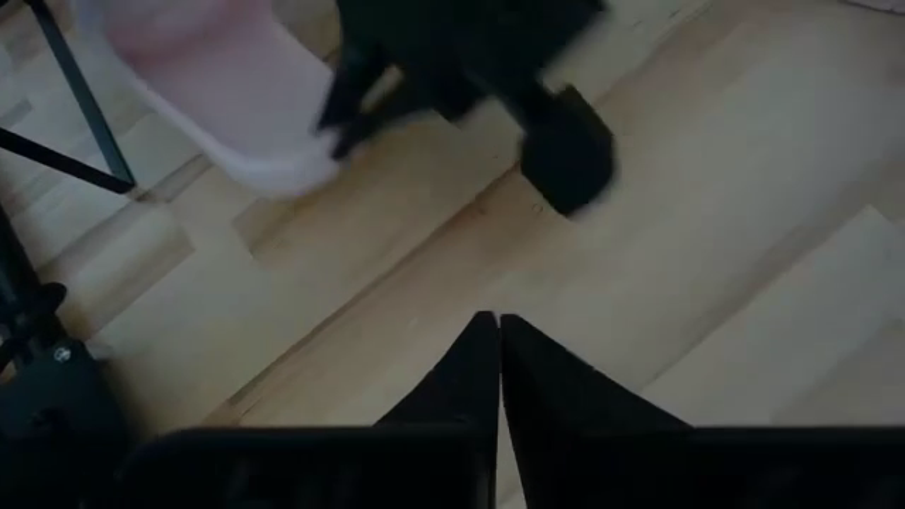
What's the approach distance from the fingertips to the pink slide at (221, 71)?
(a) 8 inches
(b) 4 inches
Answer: a
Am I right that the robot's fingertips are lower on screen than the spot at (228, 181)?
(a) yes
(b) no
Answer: a
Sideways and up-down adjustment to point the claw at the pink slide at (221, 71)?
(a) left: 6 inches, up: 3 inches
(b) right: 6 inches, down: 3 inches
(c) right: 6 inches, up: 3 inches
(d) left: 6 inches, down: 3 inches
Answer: a
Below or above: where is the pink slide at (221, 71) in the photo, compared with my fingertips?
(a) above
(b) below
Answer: a
